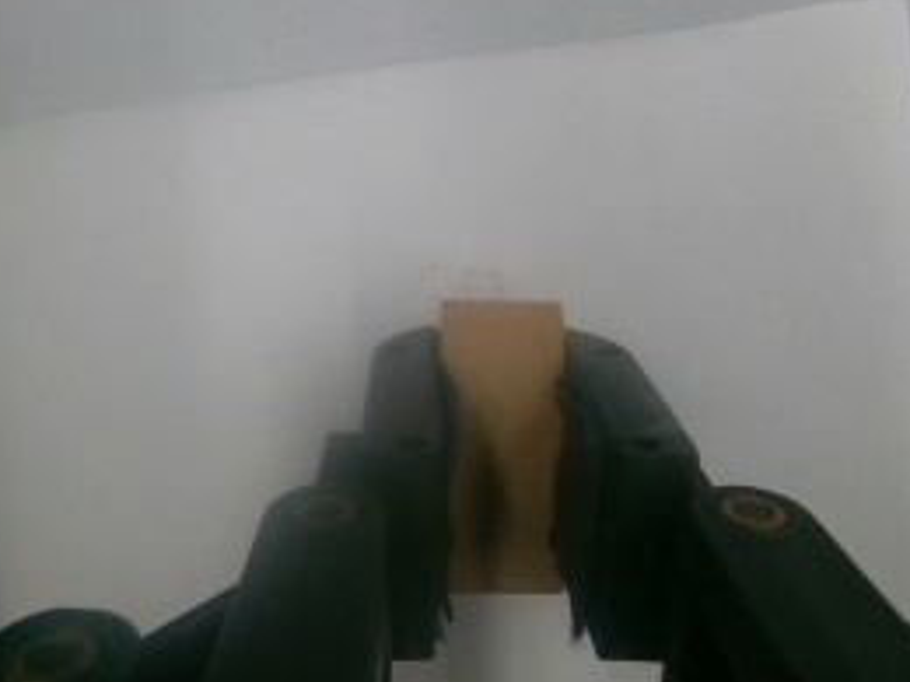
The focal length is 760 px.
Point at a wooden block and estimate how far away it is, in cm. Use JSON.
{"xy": [498, 334], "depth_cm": 9.3}
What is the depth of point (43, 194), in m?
0.116
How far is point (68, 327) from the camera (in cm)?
11.5
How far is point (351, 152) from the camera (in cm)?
11.8
